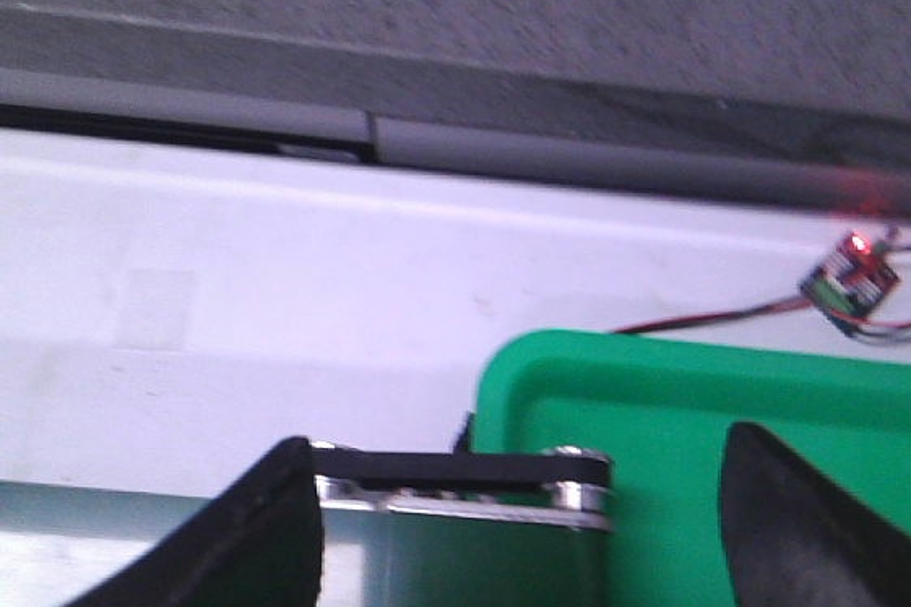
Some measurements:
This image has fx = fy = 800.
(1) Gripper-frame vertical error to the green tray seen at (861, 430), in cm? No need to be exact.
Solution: down: 13 cm
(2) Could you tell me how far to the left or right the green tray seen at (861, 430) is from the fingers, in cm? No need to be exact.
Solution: right: 16 cm
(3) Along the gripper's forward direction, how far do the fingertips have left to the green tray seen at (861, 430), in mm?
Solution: 228 mm
